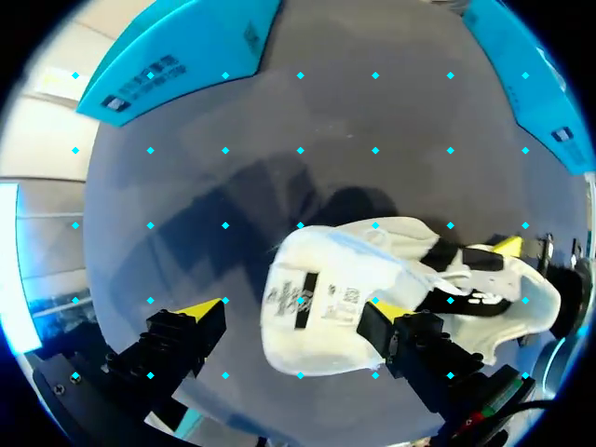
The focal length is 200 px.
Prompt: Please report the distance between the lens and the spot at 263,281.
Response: 20.5 cm

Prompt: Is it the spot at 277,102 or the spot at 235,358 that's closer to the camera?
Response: the spot at 277,102

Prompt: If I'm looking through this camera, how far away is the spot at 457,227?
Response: 15.9 cm

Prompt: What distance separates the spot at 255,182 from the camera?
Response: 20.1 cm

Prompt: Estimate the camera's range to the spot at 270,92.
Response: 19.2 cm

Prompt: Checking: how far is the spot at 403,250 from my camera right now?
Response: 12.9 cm

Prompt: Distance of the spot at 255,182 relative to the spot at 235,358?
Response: 23.5 cm

